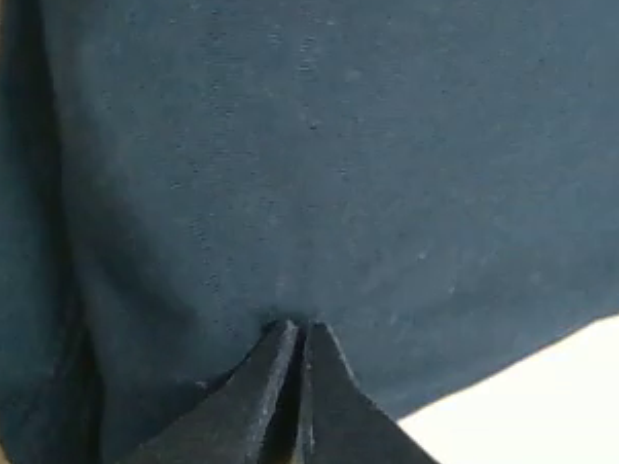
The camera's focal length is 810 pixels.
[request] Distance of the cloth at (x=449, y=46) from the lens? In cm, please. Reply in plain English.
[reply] Somewhere near 16.5 cm.
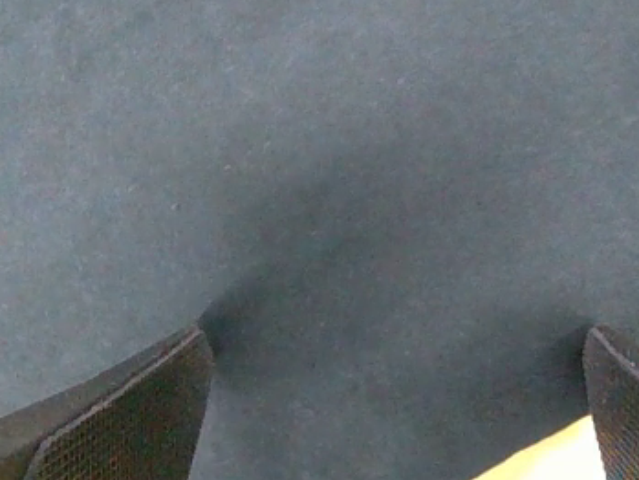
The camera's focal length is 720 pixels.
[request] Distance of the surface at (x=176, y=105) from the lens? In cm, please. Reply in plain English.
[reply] Somewhere near 14.8 cm.
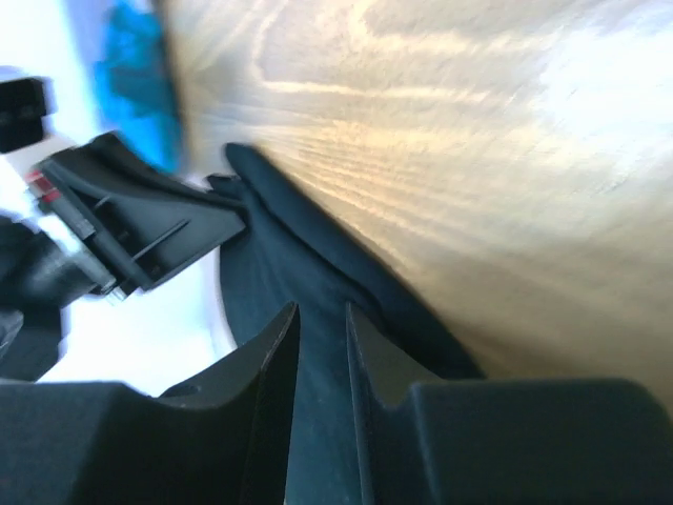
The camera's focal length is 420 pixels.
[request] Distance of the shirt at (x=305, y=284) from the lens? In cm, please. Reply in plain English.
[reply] Somewhere near 19.2 cm.
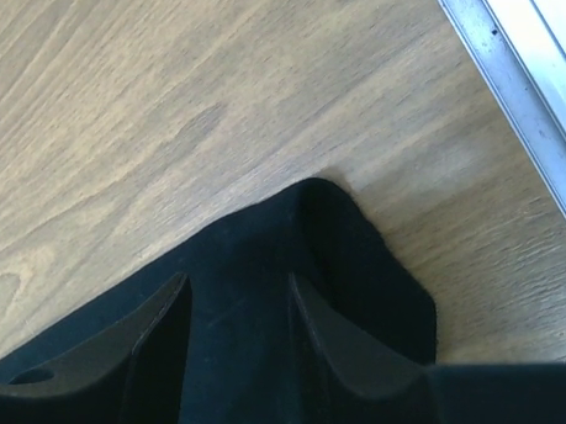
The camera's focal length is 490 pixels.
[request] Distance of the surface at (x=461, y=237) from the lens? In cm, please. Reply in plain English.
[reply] Somewhere near 14.0 cm.
